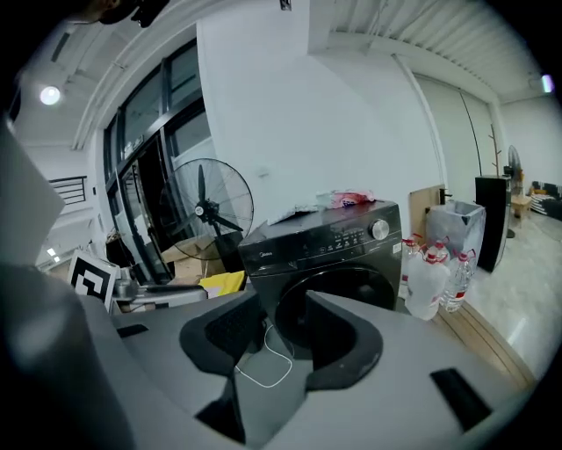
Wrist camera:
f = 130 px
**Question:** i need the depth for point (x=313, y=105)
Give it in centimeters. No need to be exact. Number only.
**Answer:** 89

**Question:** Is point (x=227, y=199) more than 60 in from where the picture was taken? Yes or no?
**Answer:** No

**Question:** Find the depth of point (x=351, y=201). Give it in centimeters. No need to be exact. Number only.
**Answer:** 51

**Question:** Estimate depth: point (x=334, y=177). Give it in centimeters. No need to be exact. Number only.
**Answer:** 104

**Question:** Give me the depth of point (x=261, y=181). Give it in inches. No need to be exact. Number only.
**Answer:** 44

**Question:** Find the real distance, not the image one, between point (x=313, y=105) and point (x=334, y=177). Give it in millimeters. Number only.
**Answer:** 658

